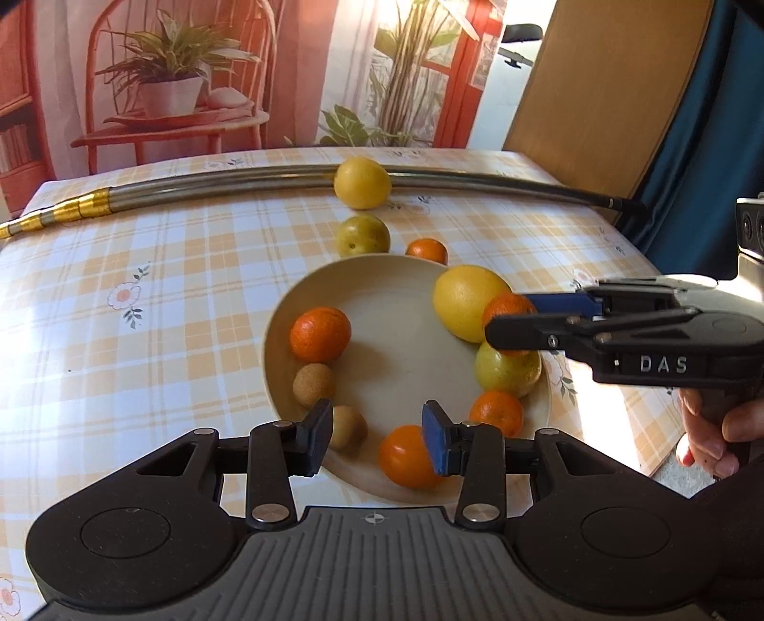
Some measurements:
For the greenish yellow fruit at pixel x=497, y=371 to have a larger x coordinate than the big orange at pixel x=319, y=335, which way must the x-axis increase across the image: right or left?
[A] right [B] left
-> A
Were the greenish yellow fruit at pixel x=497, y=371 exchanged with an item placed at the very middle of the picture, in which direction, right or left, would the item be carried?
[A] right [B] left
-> A
